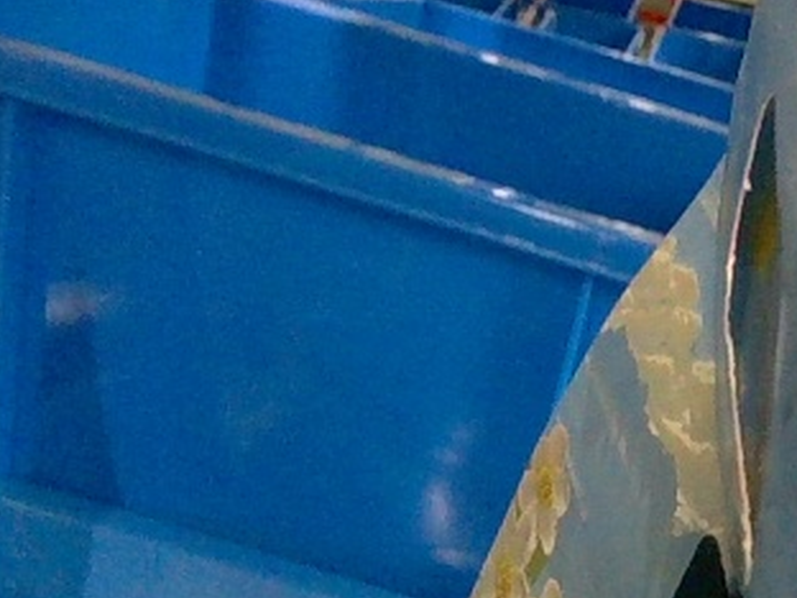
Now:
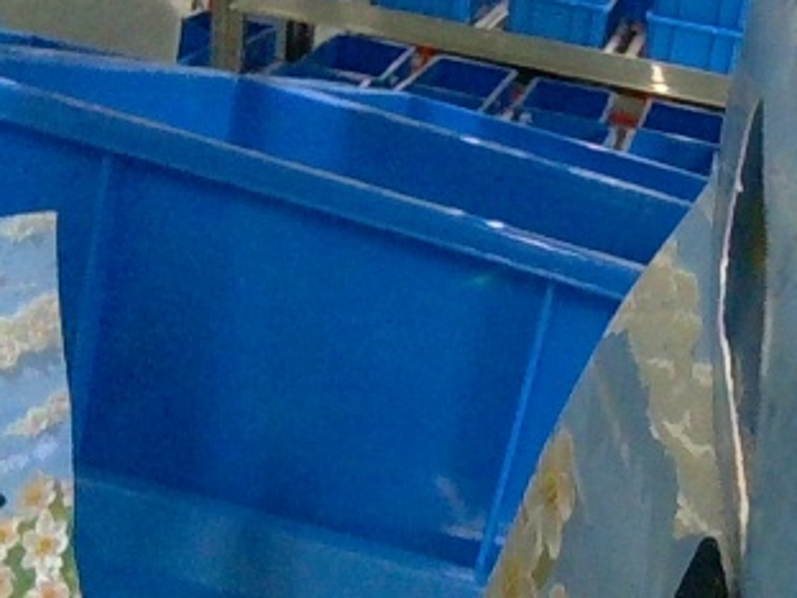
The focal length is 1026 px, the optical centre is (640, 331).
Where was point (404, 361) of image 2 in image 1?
[393, 367]
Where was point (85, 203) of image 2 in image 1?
out of view
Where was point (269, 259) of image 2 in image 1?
[218, 236]
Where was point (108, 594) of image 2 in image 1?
out of view
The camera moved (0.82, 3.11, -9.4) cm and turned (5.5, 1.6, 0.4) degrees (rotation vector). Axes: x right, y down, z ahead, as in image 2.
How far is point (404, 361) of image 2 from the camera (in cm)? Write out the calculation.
In image 1: (393, 367)
Lens distortion: small
With the camera's turn undone = (393, 367) rotated by (-5.5, -1.6, -0.4) degrees = (361, 469)
Parallax in y = 469 − 361 = 108 px
Pixels from centre = 469 − 331 = 138 px
Depth = (focal length × move down − pixels from centre × move ahead) ÷ parallax = (1026 × 3.11 − 138 × (-9.4)) ÷ 108 = (3190.86 − (-1297.2)) ÷ 108 = 4488.06 ÷ 108 = 41.6 cm
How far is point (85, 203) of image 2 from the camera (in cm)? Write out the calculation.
In image 1: out of view, so can't triangulate
Depth by eye ≈ 41.7 cm
